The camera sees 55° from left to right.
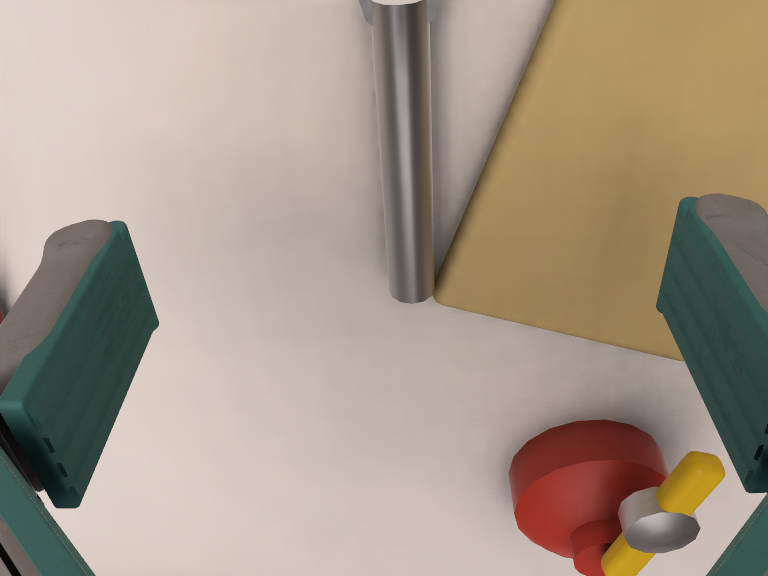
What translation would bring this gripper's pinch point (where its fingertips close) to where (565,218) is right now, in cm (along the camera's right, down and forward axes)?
(4.1, -1.2, 4.2)

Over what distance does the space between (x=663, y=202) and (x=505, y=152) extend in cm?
4.1

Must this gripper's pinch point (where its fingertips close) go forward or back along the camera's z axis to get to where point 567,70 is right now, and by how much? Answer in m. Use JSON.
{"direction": "forward", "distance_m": 0.018}

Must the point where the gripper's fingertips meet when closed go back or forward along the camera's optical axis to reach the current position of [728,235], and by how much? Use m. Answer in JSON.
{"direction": "back", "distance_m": 0.021}

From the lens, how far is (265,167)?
180 millimetres

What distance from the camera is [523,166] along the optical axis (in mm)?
169

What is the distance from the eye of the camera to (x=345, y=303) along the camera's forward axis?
0.677 feet

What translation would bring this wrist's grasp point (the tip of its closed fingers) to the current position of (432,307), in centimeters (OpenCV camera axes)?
(1.1, 1.1, 7.1)

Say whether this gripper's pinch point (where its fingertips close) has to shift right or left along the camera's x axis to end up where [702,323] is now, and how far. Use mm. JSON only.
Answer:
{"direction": "right", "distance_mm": 49}

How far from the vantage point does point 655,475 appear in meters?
0.226

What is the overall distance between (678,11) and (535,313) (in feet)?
0.269

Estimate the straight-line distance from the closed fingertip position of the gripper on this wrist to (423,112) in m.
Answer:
0.040

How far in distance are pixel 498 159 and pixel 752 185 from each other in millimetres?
60

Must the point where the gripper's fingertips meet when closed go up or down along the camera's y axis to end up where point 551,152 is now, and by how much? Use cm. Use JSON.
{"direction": "up", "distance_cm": 2.6}

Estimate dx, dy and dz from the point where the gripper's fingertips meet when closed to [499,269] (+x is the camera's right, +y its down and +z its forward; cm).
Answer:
(2.6, 0.0, 5.2)

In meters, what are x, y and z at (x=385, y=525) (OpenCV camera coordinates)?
(0.001, 0.089, 0.274)

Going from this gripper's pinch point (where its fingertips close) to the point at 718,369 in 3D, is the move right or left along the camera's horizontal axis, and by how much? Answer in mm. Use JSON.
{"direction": "right", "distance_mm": 48}

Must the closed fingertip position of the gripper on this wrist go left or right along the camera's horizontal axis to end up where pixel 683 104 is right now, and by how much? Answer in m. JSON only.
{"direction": "right", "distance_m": 0.062}

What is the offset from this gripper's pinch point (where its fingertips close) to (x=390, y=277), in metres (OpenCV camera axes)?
(-0.001, 0.002, 0.053)

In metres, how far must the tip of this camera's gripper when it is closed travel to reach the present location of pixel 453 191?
0.052
